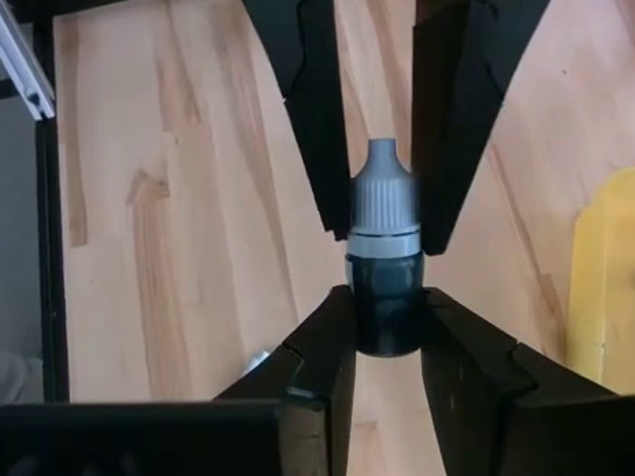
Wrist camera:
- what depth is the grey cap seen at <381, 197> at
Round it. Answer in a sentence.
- The estimated depth of the grey cap seen at <381, 197> from the camera is 9 cm.
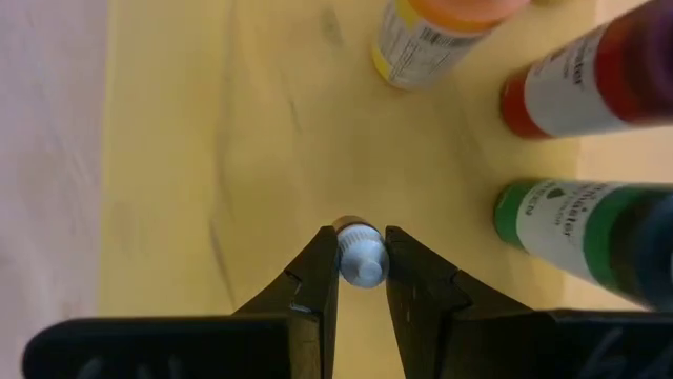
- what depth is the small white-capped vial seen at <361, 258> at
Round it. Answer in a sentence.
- The estimated depth of the small white-capped vial seen at <361, 258> from the camera is 9 cm.
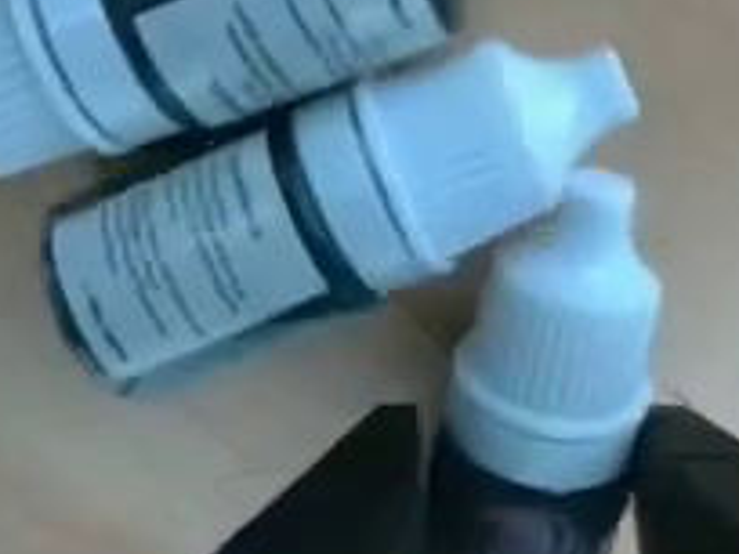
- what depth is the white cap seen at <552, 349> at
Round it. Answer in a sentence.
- The estimated depth of the white cap seen at <552, 349> from the camera is 10 cm.
